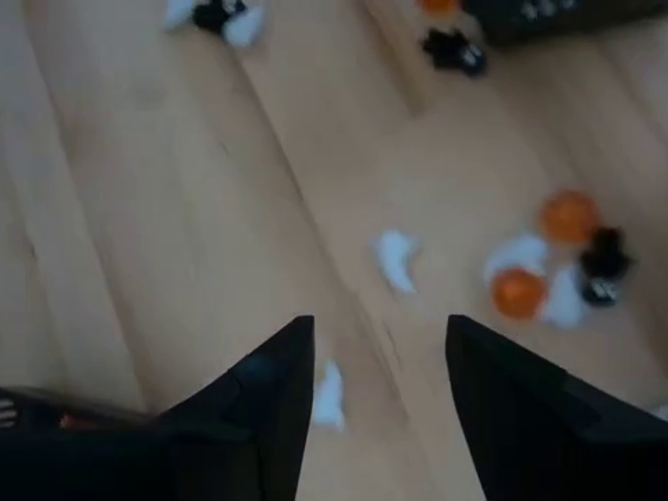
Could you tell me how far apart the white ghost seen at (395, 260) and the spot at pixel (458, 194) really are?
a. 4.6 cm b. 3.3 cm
a
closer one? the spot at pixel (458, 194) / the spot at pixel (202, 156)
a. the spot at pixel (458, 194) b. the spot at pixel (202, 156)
a
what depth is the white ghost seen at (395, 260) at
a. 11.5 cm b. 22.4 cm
b
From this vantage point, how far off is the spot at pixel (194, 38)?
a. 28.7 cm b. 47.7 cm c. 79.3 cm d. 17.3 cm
a
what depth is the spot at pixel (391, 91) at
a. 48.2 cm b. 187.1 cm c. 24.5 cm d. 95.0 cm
c
